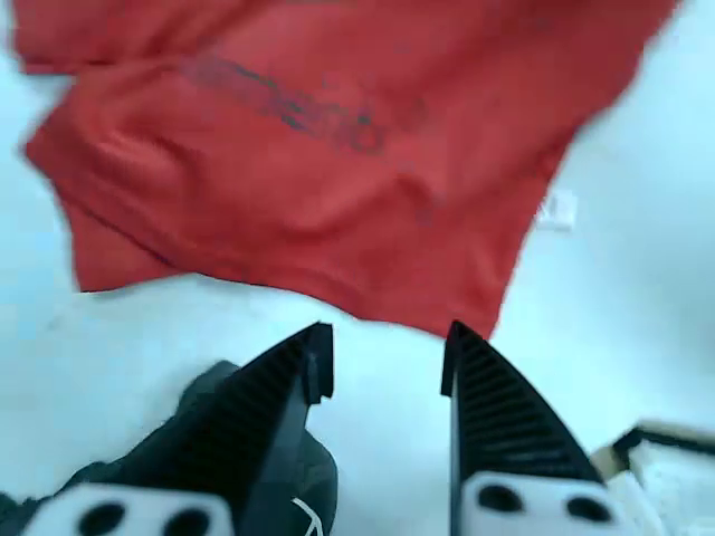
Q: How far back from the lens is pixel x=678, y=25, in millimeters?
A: 190mm.
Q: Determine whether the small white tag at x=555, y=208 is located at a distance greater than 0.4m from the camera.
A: Nope.
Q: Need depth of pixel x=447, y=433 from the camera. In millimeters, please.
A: 258mm.
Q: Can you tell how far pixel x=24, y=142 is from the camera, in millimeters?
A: 223mm.
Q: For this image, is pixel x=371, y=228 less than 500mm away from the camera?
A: Yep.
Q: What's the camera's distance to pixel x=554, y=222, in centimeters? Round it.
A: 22cm.
